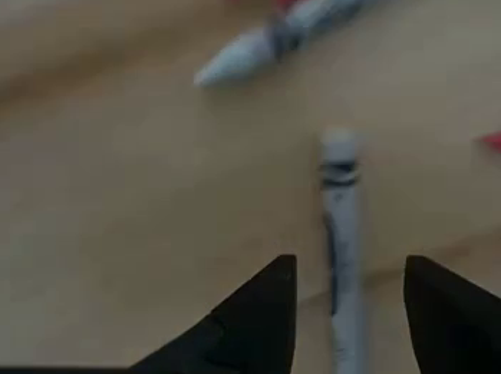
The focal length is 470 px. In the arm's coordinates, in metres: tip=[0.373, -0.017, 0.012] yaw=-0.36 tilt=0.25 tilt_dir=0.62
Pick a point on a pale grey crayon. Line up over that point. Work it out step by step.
Pale grey crayon: at (342, 280)
Going straight down, the gripper lands at: (341, 261)
Error right in the image ≈ 0.000 m
Error up in the image ≈ -0.006 m
Image right, in the arm's axes = (cos(yaw), sin(yaw)) = (cos(-0.36), sin(-0.36)) = (0.936, -0.352)
Image up, in the arm's axes = (-sin(yaw), cos(yaw)) = (0.352, 0.936)
Move = error right * image right + error up * image up = 0.000 * (0.936, -0.352) + (-0.006) * (0.352, 0.936) = (-0.002, -0.006) m
Goal = tip + move = (0.373, -0.017) + (-0.002, -0.006) = (0.371, -0.023) m
Length of the move = sqrt((-0.002)^2 + (-0.006)^2) = 0.006 m
Lined up before the move (within 0.02 m)? 0.006 < 0.02, so yes
